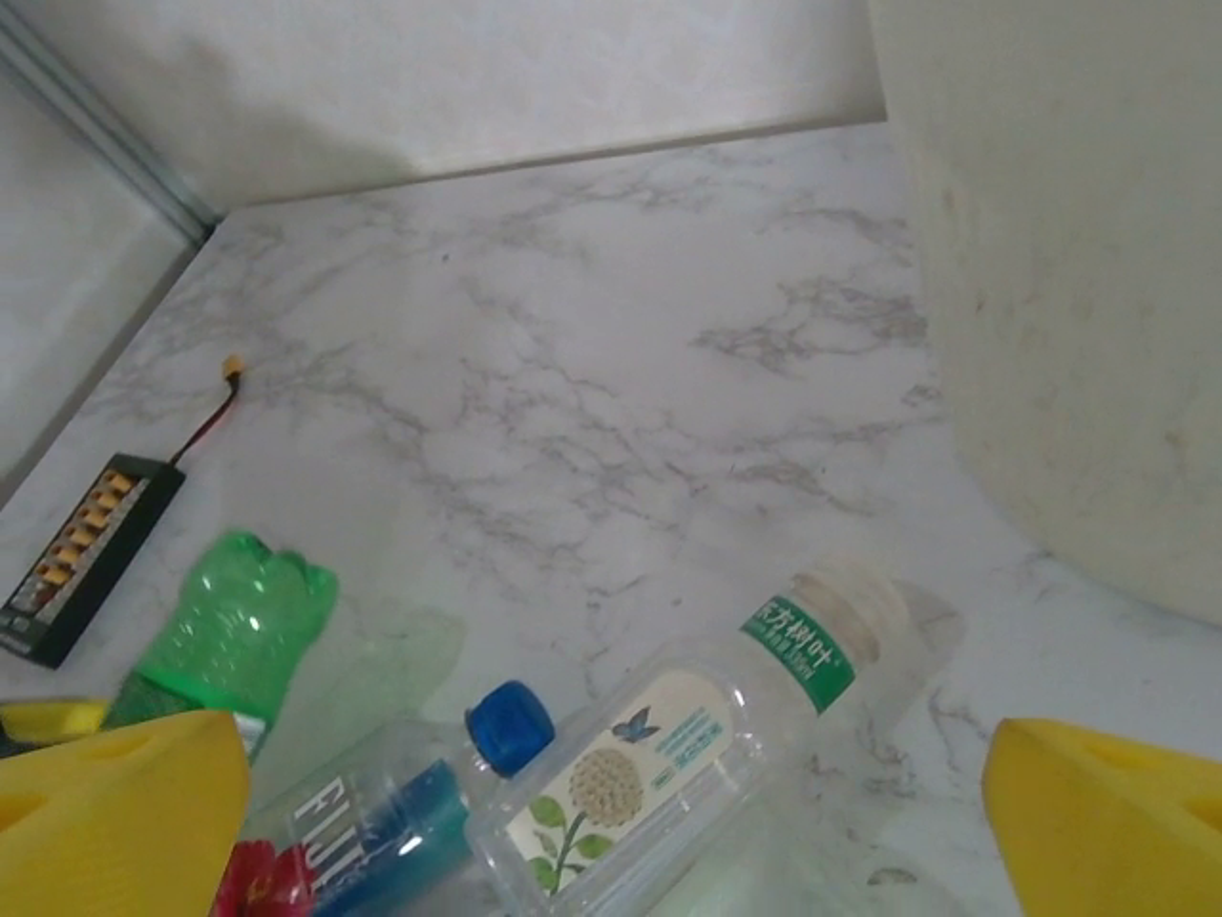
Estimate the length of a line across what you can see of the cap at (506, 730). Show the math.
True size ≈ 2.8 cm
Edges: (479, 751), (541, 703)
Apparent size = √((541 − 479)² + (751 − 703)²) = 78 px
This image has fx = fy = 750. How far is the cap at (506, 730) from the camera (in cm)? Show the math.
Depth = focal length × true size / apparent size = 750 × 2.8 / 78 = 26.9 cm
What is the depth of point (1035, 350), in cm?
19.1
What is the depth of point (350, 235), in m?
0.616
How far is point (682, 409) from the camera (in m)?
0.380
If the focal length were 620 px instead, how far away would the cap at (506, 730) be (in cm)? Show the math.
Depth = focal length × true size / apparent size = 620 × 2.8 / 78 = 22.3 cm
